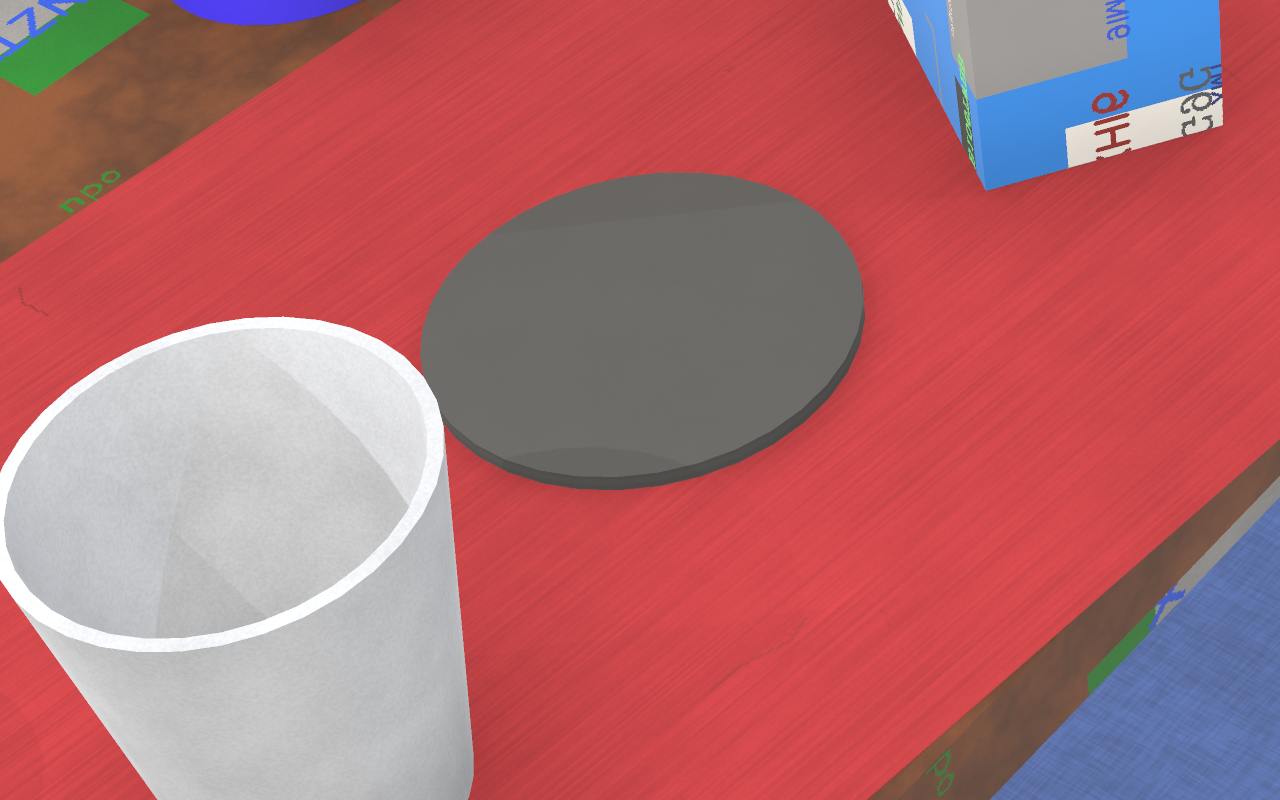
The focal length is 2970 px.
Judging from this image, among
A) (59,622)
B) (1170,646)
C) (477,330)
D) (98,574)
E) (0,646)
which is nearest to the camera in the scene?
(59,622)

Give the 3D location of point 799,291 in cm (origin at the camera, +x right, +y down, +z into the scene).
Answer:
(3.5, -2.4, 65.7)

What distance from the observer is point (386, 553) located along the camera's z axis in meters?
0.501

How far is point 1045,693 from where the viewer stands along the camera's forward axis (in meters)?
0.587

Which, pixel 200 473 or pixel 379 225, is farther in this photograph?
pixel 379 225

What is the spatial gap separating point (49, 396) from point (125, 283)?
0.039 m

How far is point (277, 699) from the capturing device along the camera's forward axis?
0.506 metres

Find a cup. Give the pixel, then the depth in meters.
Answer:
[240, 533], 0.574 meters

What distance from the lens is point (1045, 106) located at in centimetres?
66.4

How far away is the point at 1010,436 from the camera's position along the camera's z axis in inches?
24.39

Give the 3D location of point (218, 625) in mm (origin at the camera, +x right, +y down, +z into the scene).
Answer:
(-83, 44, 582)

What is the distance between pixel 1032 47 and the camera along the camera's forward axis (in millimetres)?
652

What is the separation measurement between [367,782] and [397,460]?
0.197ft

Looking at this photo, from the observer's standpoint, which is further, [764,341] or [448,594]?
[764,341]

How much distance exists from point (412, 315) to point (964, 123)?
134mm

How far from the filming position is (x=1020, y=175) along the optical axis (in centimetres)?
67.5

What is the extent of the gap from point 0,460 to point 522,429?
0.398 feet

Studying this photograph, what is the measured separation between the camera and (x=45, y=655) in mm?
619
